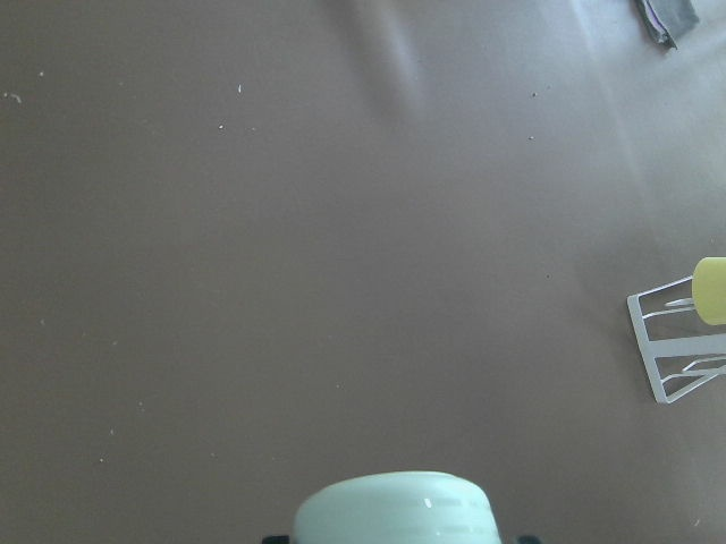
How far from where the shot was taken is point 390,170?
20.38 inches

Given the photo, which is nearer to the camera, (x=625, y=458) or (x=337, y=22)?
(x=337, y=22)

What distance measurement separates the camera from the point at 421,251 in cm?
51.6

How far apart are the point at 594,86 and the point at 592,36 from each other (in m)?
0.077

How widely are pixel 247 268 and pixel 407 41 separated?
0.308 metres

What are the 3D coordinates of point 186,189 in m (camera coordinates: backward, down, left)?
(-0.423, -0.068, 0.142)

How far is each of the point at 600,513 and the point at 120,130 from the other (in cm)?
58.9

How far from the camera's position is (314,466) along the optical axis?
0.426 m

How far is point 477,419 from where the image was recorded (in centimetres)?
50.7

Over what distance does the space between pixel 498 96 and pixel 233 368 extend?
1.403 ft

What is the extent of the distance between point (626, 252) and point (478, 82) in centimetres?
28.3

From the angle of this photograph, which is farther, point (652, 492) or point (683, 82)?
point (683, 82)

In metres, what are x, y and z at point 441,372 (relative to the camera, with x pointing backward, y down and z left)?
(-0.500, 0.092, -0.074)

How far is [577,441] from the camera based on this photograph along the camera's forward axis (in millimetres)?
561

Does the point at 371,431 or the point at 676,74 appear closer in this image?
the point at 371,431

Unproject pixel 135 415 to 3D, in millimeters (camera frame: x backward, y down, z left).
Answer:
(-374, 100, 162)

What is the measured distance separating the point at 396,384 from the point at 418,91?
304mm

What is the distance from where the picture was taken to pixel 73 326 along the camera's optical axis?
367 millimetres

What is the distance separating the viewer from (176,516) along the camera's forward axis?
14.69 inches

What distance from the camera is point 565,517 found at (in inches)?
21.00

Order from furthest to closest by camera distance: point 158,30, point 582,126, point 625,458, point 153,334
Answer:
point 582,126 → point 625,458 → point 158,30 → point 153,334

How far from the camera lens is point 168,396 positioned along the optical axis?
1.268ft

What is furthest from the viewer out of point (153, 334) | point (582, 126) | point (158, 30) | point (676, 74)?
point (676, 74)
